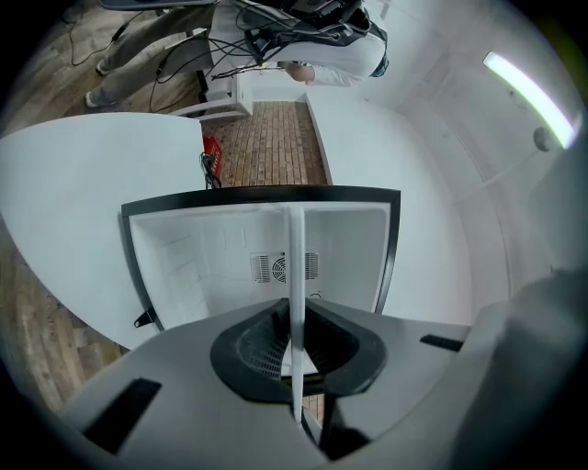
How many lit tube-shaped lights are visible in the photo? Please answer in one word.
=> One
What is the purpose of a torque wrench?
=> Tightening fasteners to a specified torque.
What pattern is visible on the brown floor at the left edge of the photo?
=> Wood-like planks.
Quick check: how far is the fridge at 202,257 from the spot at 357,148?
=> roughly 142.7 cm
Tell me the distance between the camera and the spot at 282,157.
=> roughly 116.1 cm
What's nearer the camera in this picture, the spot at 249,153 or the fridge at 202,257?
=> the fridge at 202,257
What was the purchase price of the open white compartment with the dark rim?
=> Cannot be determined from the photo.
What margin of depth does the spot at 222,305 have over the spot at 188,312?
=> roughly 12.8 cm
